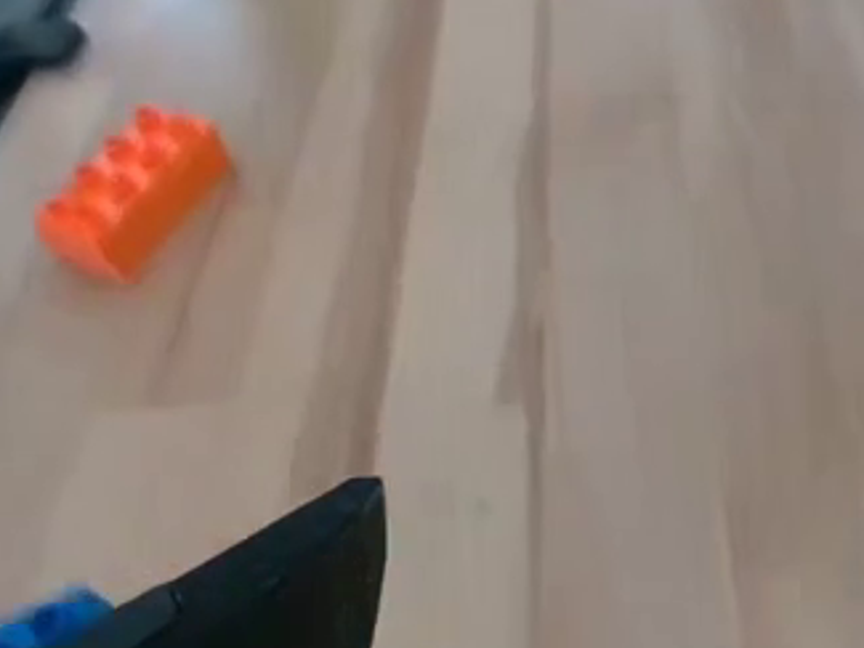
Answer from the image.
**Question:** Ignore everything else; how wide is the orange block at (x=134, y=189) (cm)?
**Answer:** 3.6 cm.

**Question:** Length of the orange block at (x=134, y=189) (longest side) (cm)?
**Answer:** 6.6 cm.

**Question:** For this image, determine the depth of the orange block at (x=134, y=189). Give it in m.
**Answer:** 0.286 m.

